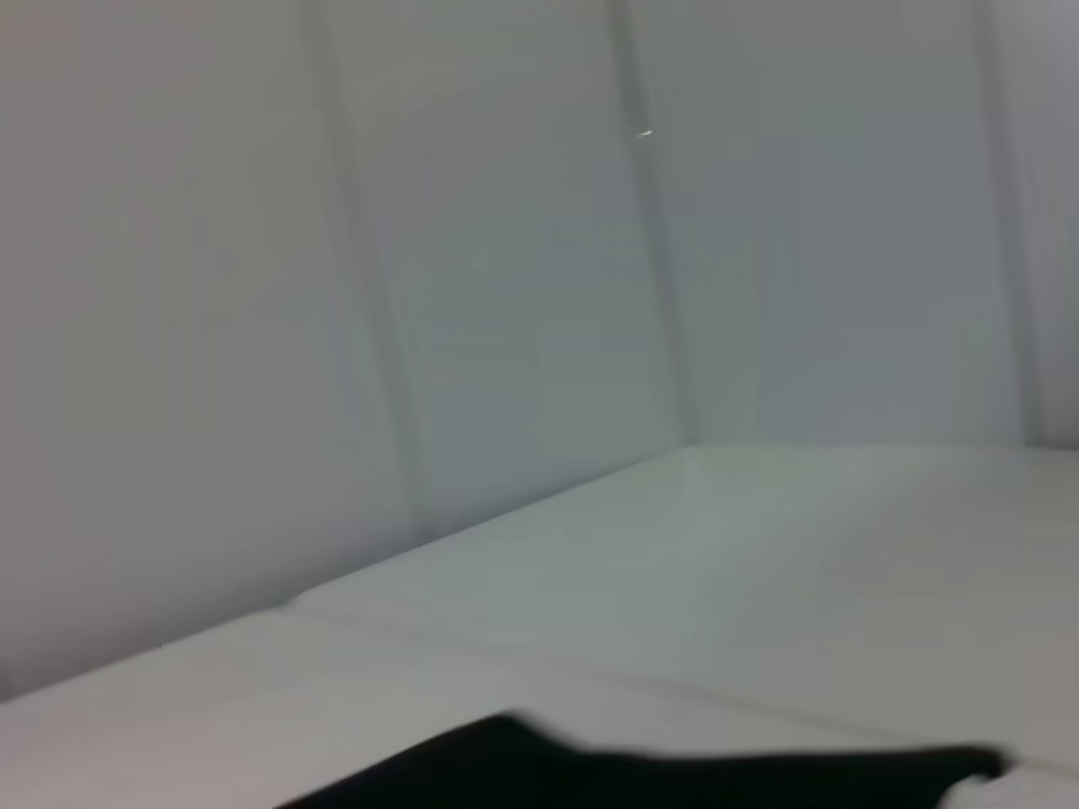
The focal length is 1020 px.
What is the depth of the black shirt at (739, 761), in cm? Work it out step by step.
True size ≈ 28.7 cm
Edges: (378, 761), (1014, 761)
Apparent size = 1014 - 378 = 636 px
Depth = focal length * true size / apparent size = 1020 * 28.7 / 636 = 46.0 cm
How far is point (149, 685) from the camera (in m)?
0.69
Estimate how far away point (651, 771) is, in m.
0.46
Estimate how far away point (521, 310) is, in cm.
106.1
